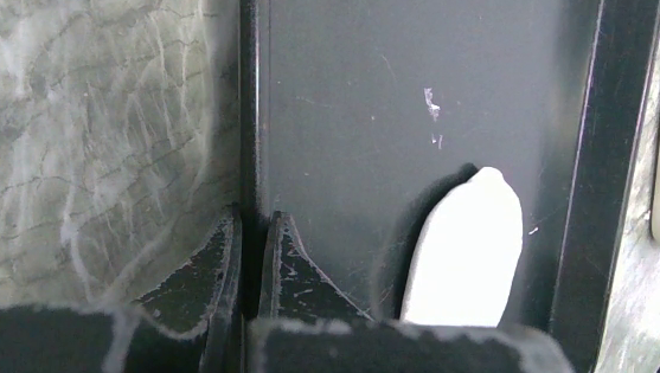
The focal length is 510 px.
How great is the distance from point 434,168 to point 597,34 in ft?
0.445

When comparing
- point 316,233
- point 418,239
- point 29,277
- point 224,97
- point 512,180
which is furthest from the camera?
point 512,180

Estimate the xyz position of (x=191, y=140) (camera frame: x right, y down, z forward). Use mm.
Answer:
(-39, -13, 139)

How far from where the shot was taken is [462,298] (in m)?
0.232

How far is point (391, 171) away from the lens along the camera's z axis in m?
0.195

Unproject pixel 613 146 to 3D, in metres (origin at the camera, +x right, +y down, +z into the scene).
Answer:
(0.147, -0.021, 0.279)

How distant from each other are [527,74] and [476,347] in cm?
23.0

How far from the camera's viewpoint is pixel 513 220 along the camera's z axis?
24.4 centimetres

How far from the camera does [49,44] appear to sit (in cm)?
10.9

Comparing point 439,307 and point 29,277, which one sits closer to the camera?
point 29,277

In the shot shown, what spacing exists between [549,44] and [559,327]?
165 mm

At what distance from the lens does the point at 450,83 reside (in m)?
0.205

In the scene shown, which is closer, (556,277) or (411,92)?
(411,92)

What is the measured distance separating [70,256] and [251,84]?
0.211 feet

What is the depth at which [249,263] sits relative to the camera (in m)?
0.100

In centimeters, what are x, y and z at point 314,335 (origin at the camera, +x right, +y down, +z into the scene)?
(-0.1, 1.0, 3.3)

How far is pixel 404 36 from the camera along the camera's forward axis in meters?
0.182

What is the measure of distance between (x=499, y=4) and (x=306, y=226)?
12.5cm

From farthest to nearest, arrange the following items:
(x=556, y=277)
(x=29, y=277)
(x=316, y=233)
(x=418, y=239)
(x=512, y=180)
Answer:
(x=556, y=277) > (x=512, y=180) > (x=418, y=239) > (x=316, y=233) > (x=29, y=277)

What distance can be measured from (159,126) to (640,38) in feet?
0.807

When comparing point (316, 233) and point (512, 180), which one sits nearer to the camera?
point (316, 233)

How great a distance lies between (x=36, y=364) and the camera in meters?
0.031

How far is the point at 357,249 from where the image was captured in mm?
192
